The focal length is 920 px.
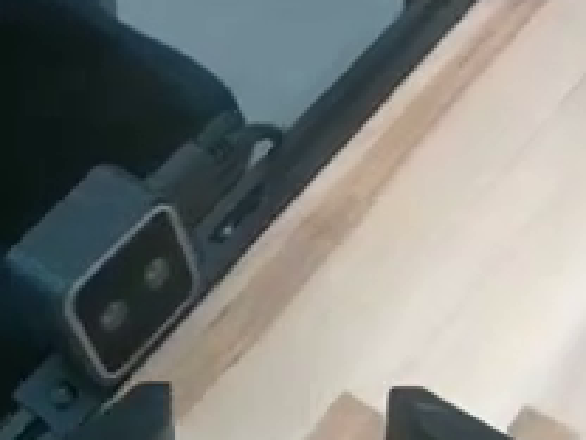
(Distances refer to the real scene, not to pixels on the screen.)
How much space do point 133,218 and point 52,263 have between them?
0.99 inches

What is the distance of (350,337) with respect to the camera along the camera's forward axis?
27.6 centimetres

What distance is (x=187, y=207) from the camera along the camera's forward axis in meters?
0.271

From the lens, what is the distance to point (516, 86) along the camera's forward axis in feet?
1.091

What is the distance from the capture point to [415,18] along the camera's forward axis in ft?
1.182

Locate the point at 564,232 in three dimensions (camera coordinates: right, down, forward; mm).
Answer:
(83, 4, 293)

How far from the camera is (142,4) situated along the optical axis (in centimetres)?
164.0

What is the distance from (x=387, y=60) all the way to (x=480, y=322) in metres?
0.115

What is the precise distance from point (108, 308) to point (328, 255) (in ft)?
0.260

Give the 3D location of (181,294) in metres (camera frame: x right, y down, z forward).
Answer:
(-0.034, 0.022, 0.271)

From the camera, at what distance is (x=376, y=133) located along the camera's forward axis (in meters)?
0.325

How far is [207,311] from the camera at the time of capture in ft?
0.937

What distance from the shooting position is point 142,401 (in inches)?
3.83

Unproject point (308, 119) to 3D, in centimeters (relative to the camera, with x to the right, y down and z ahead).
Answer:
(0.4, -3.5, 33.1)

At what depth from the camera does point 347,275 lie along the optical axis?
290 millimetres
